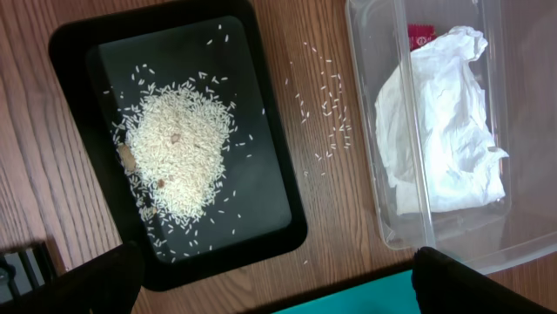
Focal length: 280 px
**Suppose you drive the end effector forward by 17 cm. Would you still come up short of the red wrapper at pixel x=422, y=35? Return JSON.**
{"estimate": true}

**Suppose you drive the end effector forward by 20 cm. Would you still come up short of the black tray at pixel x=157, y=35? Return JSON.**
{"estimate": true}

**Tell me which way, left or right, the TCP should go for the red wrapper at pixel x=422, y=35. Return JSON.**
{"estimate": "right"}

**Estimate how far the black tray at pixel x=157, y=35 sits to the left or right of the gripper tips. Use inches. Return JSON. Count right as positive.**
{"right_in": -5}

